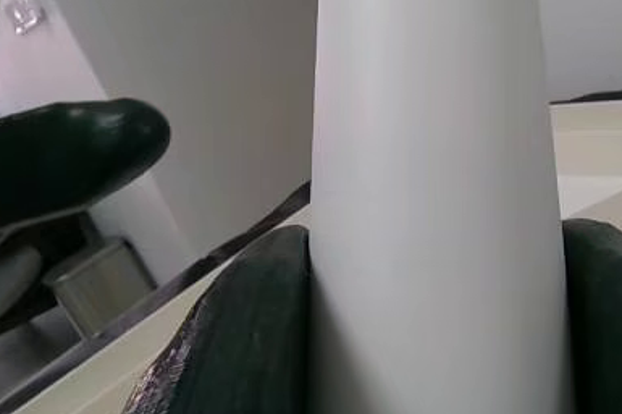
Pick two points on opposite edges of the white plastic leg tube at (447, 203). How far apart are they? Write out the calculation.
Actual span ≈ 3.1 cm
Endpoints: (314, 203), (556, 203)
Span in the image = 556 − 314 = 242 px
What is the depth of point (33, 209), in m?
0.167
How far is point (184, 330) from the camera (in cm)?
7.0
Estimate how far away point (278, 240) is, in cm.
8.8
